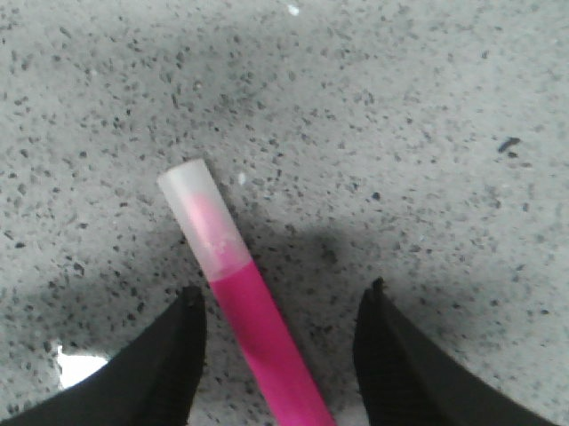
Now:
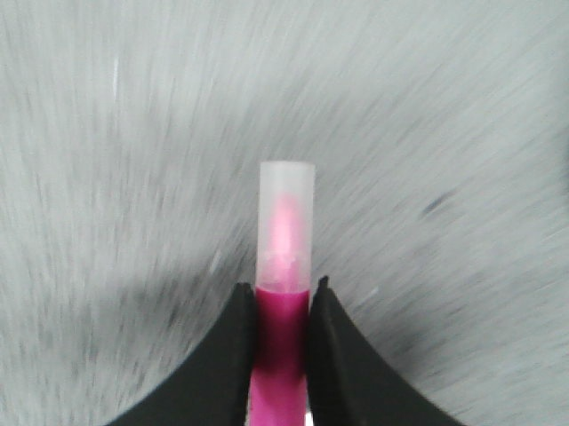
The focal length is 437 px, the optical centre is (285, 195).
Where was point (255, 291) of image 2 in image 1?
on the gripper
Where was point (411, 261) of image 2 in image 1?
[481, 206]
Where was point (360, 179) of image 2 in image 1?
[438, 98]
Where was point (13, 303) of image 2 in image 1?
out of view
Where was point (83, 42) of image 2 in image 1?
out of view
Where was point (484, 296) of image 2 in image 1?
[554, 257]
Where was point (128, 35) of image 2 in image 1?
out of view
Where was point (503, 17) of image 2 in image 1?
out of view
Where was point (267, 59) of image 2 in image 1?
out of view
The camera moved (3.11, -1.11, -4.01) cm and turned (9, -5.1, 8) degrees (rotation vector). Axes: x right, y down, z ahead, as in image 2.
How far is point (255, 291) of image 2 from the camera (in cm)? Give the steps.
Match in image 1: it moves with the camera, so can't triangulate
Estimated depth ≈ 11.2 cm
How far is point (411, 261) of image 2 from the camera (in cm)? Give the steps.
Match in image 1: (481, 206)
Lens distortion: small
With the camera's turn undone = (481, 206) rotated by (-9, 5.1, -8) degrees = (537, 245)
Disparity in x = 537 - 411 = 126 px
Pixels from centre = 537 - 285 = 252 px
Depth = (focal length * move right - pixels from centre * move ahead) / disparity = (437 * 3.11 - 252 * (-4.01)) / 126 = (1359.07 - (-1010.52)) / 126 = 2369.59 / 126 = 18.8 cm
